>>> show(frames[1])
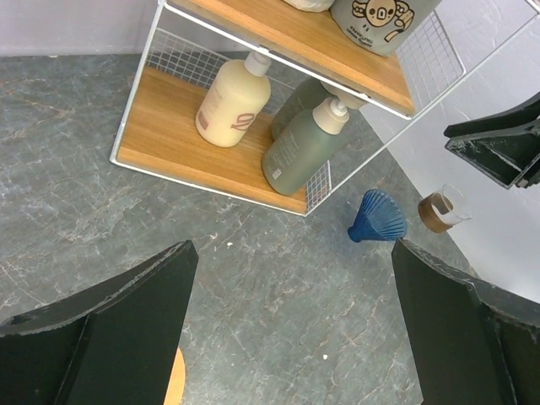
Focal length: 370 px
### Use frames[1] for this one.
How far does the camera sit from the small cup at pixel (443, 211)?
62.6 cm

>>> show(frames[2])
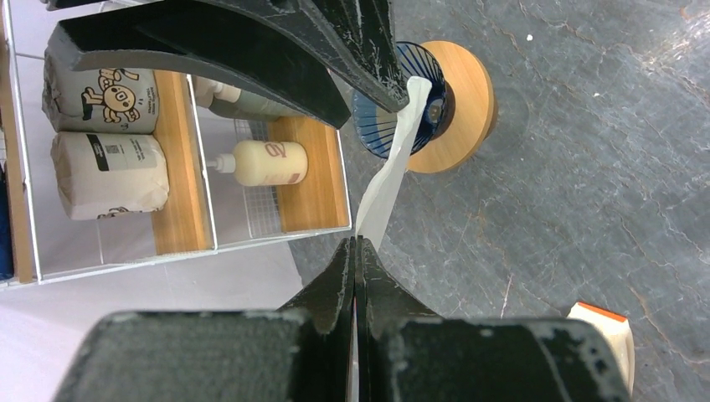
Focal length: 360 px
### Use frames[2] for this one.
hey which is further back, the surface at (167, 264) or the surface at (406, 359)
the surface at (167, 264)

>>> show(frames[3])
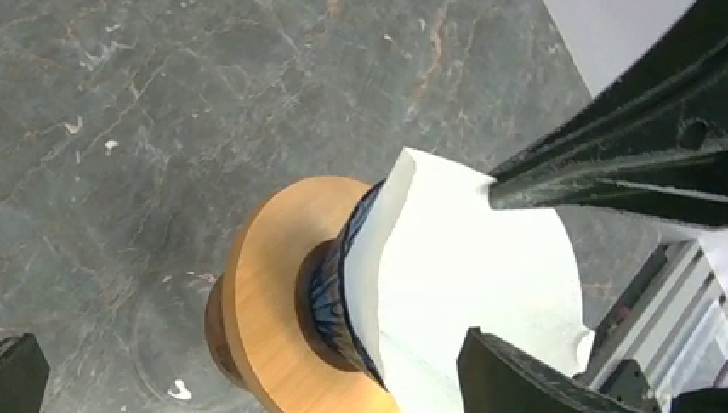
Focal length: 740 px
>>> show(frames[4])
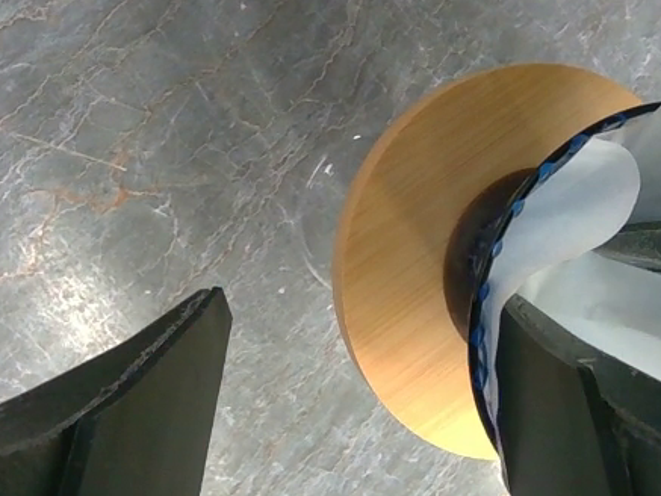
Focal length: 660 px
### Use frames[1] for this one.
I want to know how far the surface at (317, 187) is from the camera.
59.5 cm

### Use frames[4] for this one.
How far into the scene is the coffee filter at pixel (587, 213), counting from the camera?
14.5 cm

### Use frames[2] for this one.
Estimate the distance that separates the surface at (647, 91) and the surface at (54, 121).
66.8 cm

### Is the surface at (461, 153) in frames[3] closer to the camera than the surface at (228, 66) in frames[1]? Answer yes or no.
no

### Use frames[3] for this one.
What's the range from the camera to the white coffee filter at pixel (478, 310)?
26.0 cm

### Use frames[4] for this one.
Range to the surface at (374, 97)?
31.8 cm

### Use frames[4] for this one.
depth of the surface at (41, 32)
27.8 cm

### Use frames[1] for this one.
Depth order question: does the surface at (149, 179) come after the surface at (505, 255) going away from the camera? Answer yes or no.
no

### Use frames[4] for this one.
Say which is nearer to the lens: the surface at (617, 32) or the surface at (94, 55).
the surface at (94, 55)

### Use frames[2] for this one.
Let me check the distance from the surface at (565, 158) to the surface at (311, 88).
32.8 cm

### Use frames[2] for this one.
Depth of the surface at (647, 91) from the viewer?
34.0 cm

